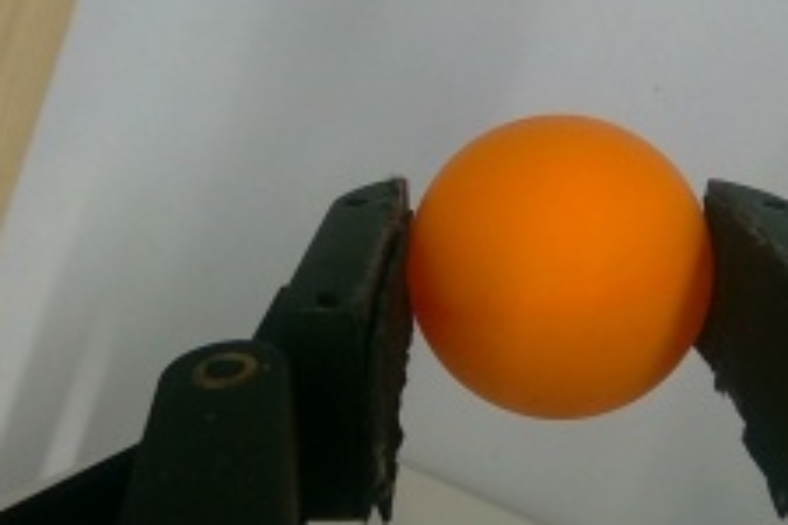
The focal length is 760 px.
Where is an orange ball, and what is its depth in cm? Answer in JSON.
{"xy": [558, 250], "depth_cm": 7.8}
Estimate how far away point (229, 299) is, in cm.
31.8
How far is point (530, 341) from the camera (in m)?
0.08
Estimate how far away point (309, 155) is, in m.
0.31
